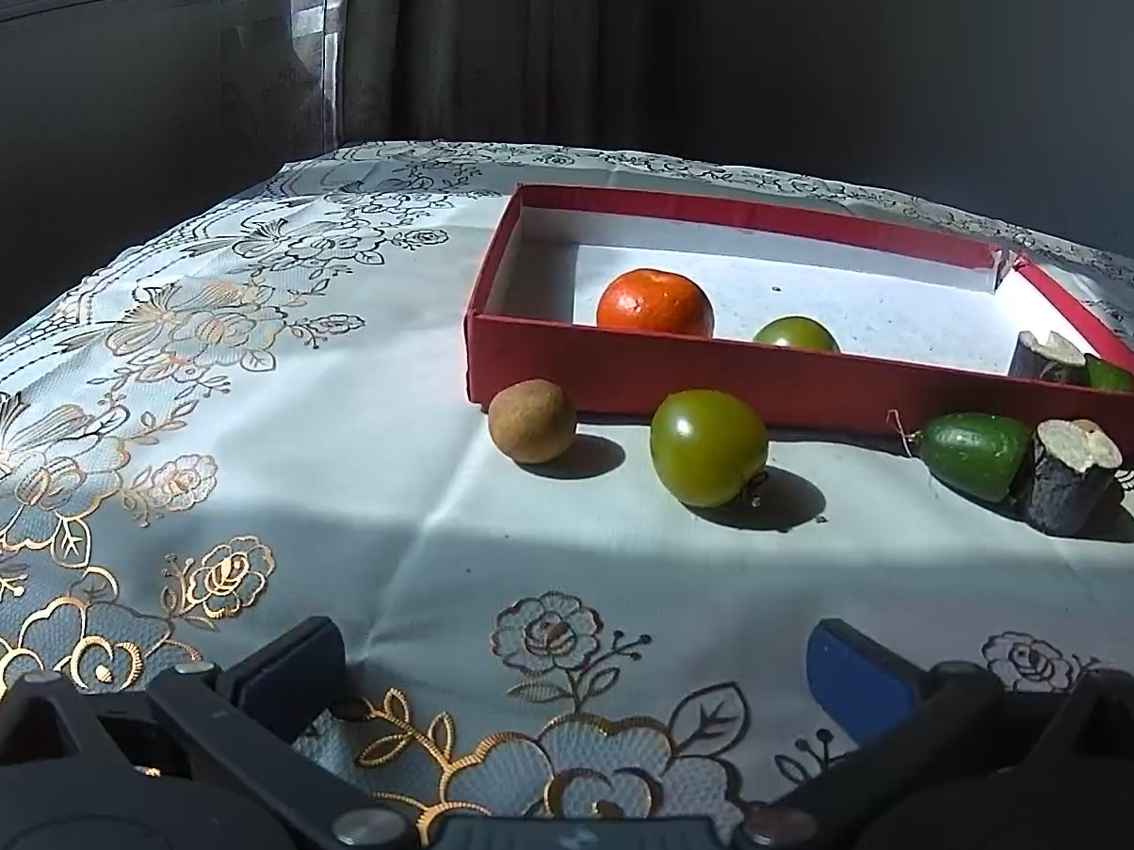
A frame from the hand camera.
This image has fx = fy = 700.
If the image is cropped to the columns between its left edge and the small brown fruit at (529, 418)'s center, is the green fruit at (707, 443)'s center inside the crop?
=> No
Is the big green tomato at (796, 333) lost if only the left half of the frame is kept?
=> Yes
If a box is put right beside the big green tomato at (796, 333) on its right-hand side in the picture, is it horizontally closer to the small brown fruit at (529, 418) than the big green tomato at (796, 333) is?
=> No
